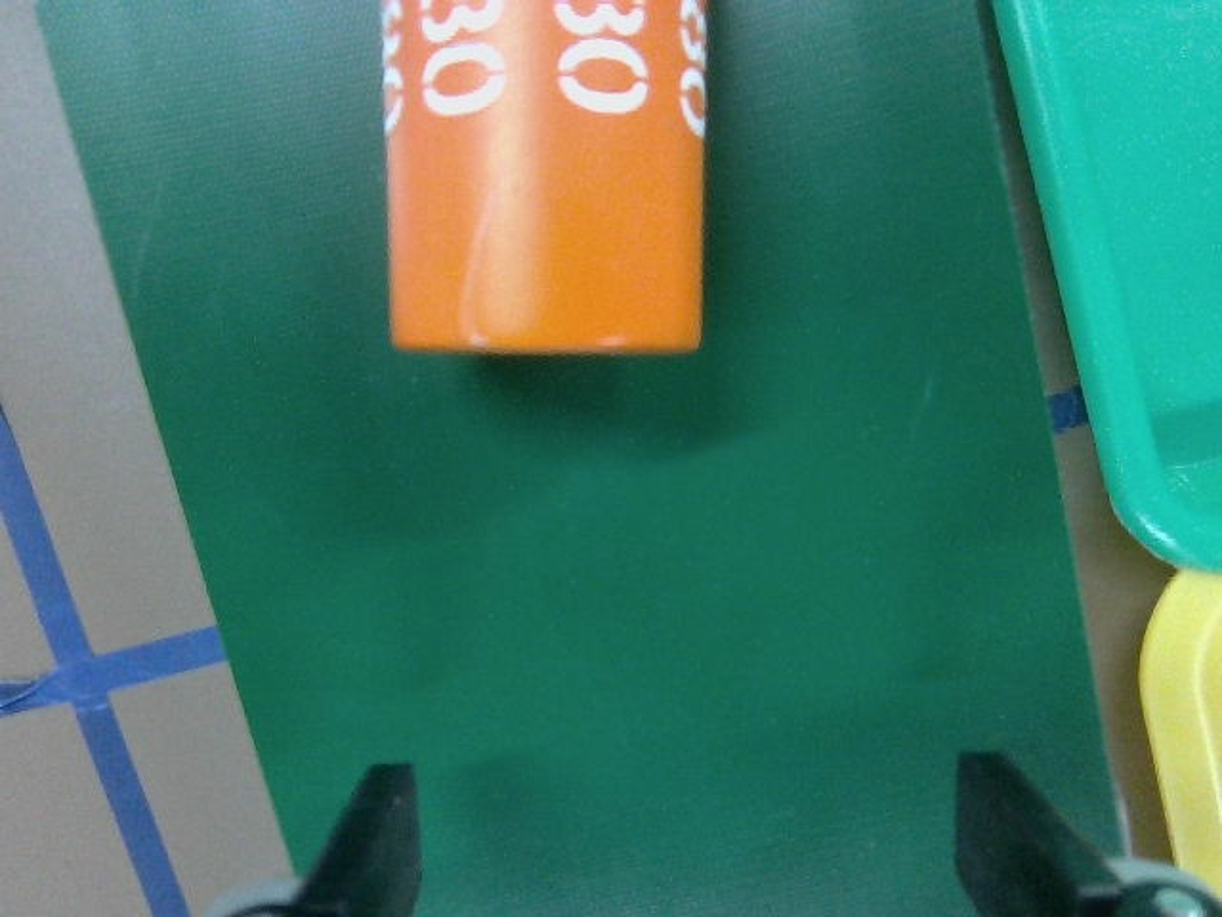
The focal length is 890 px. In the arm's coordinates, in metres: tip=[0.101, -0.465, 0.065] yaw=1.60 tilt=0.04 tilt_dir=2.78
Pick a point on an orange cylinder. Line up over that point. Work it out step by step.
Orange cylinder: pixel (545, 123)
Spot straight below the gripper: (680, 778)
Error right in the image: about -0.019 m
Error up in the image: about 0.103 m
Image right, in the arm's axes = (cos(yaw), sin(yaw)) = (cos(1.60), sin(1.60)) = (-0.029, 1.000)
Image up, in the arm's axes = (-sin(yaw), cos(yaw)) = (-1.000, -0.029)
Move = error right * image right + error up * image up = -0.019 * (-0.029, 1.000) + 0.103 * (-1.000, -0.029) = (-0.102, -0.022) m
New position = tip + move = (0.101, -0.465) + (-0.102, -0.022) = (-0.001, -0.487) m
Length of the move = sqrt((-0.102)^2 + (-0.022)^2) = 0.104 m
Already lined up (within 0.02 m)? 0.104 >= 0.02, so no
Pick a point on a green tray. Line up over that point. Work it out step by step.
Green tray: pixel (1117, 86)
Spot straight below the gripper: (680, 778)
Error right in the image: about 0.110 m
Error up in the image: about 0.139 m
Image right, in the arm's axes = (cos(yaw), sin(yaw)) = (cos(1.60), sin(1.60)) = (-0.029, 1.000)
Image up, in the arm's axes = (-sin(yaw), cos(yaw)) = (-1.000, -0.029)
Move = error right * image right + error up * image up = 0.110 * (-0.029, 1.000) + 0.139 * (-1.000, -0.029) = (-0.142, 0.106) m
New position = tip + move = (0.101, -0.465) + (-0.142, 0.106) = (-0.041, -0.359) m
Length of the move = sqrt((-0.142)^2 + 0.106^2) = 0.177 m
Already lined up (within 0.02 m)? 0.177 >= 0.02, so no
